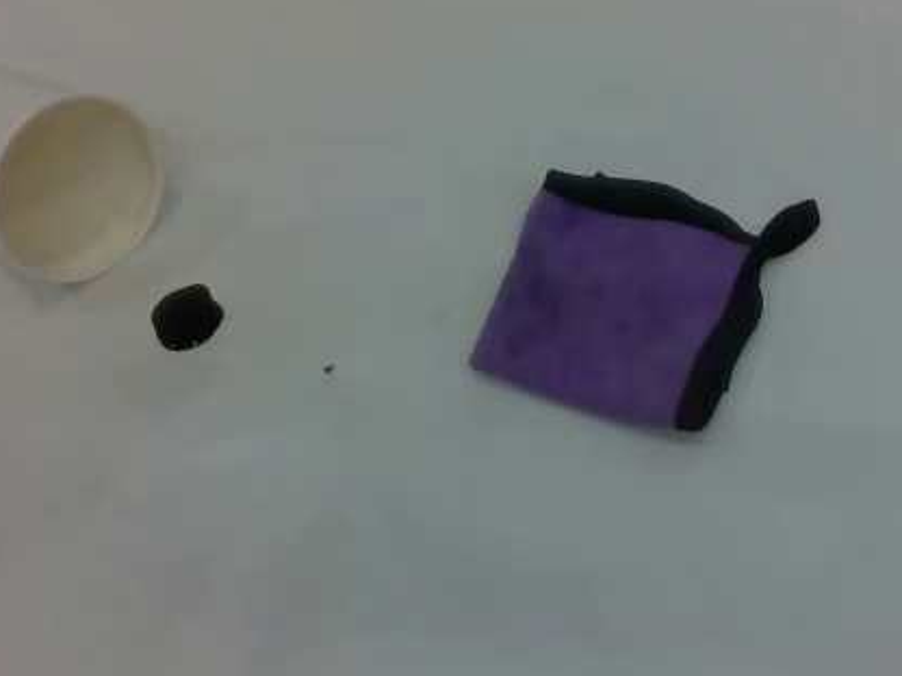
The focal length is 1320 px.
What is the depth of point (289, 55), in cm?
69.8
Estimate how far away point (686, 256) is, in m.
0.606
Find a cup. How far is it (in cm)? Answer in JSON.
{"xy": [50, 174], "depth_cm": 61.3}
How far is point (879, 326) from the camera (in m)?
0.585
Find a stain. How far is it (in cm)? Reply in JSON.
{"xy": [185, 319], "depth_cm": 61.0}
